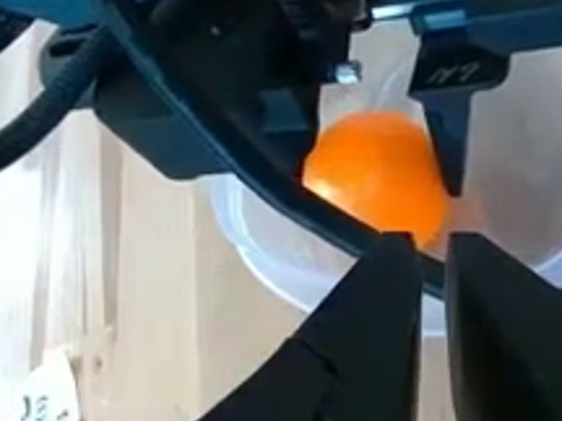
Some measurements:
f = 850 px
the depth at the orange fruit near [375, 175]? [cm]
26.1 cm
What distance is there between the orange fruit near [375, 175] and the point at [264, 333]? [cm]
10.3 cm
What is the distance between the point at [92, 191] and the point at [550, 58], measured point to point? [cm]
23.6 cm
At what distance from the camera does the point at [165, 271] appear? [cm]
38.4 cm
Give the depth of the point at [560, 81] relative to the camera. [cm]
31.5 cm
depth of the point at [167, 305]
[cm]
37.3 cm
